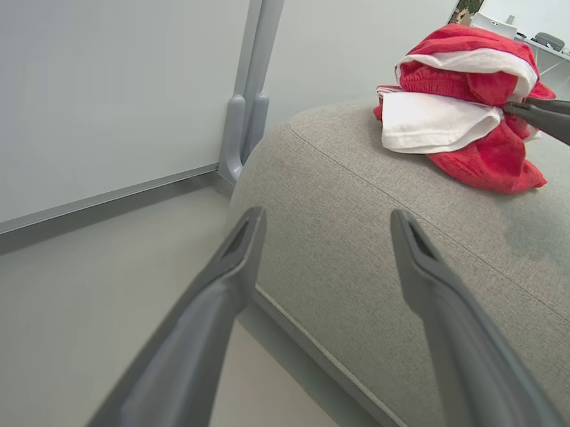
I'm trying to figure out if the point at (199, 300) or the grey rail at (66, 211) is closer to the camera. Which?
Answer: point at (199, 300)
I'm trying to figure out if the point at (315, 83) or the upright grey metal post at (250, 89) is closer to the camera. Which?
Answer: upright grey metal post at (250, 89)
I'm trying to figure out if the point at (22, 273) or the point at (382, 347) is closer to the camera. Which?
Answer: point at (382, 347)
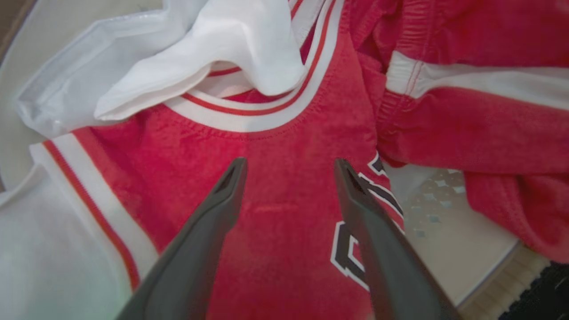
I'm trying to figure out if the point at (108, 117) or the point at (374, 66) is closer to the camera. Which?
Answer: point at (108, 117)
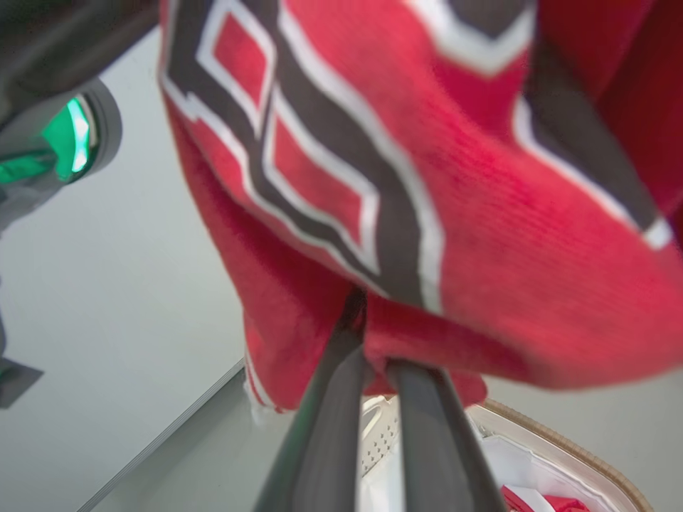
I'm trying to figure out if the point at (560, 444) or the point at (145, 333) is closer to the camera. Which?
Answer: point at (560, 444)
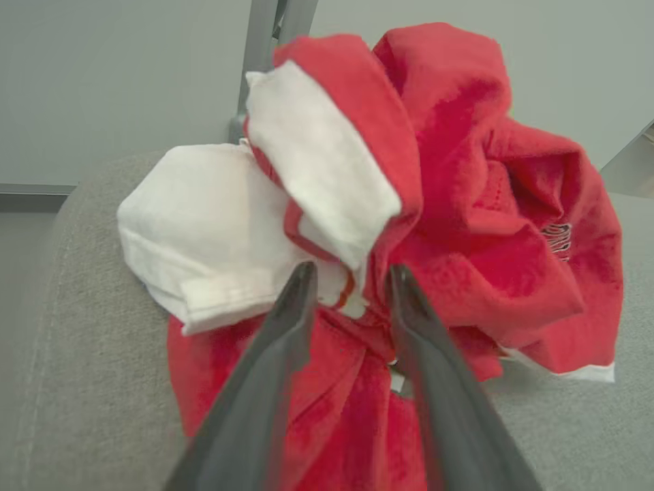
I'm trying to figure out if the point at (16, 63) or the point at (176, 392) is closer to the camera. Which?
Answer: point at (176, 392)
